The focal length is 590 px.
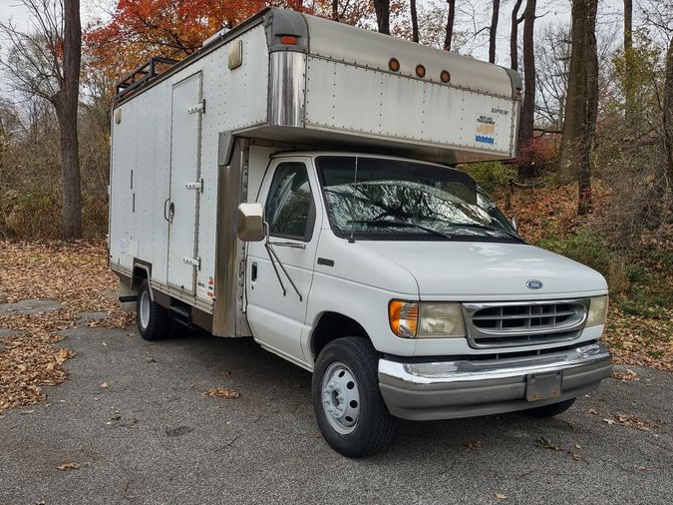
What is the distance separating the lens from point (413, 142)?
4821 millimetres

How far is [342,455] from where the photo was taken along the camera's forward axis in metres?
3.96

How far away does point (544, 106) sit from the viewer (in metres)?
30.6

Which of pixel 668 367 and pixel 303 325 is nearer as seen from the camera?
pixel 303 325

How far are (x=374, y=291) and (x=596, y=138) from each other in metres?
9.61

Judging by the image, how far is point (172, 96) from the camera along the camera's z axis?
624 centimetres

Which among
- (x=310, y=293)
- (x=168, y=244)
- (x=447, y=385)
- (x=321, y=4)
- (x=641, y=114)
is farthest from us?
(x=321, y=4)

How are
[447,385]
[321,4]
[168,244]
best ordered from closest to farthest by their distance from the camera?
1. [447,385]
2. [168,244]
3. [321,4]

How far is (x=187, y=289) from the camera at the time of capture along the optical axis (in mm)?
5713

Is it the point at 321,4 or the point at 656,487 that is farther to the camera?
the point at 321,4

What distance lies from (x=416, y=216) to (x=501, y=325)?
1.19 meters

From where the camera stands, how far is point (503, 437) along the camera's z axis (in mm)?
4404

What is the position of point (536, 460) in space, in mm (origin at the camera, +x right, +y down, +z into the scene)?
(1380, 1431, 3994)

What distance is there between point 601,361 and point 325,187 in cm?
233

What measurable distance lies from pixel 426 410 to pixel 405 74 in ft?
8.81

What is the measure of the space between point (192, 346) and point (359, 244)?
3.78 m

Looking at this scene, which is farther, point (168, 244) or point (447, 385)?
point (168, 244)

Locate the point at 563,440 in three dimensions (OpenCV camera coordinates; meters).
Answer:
(1.72, 1.42, 4.37)

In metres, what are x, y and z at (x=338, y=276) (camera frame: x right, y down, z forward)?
(0.01, 0.17, 3.96)

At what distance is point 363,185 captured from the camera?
453 centimetres

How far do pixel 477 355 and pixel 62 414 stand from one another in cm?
330

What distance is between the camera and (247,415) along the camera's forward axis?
4.75 m

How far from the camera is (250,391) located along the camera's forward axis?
535 centimetres
